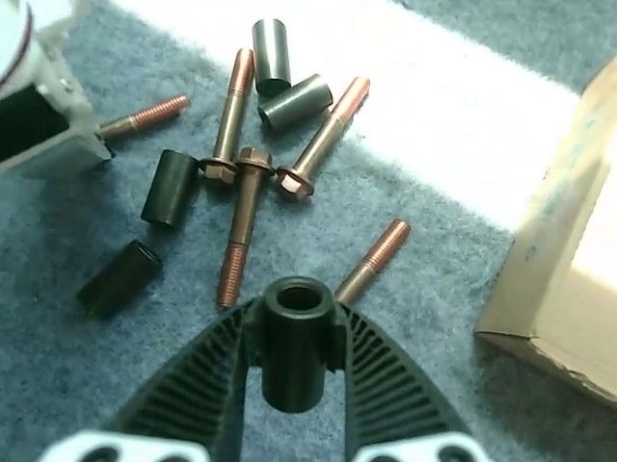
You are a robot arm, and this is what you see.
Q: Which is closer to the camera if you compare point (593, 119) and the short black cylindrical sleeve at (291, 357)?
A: short black cylindrical sleeve at (291, 357)
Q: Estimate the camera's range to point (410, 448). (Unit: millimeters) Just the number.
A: 74
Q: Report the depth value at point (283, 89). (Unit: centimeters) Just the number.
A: 21.5
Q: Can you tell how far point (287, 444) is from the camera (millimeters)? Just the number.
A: 188
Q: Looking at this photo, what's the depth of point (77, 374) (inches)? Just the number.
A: 7.5
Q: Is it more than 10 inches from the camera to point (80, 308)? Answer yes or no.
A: No.
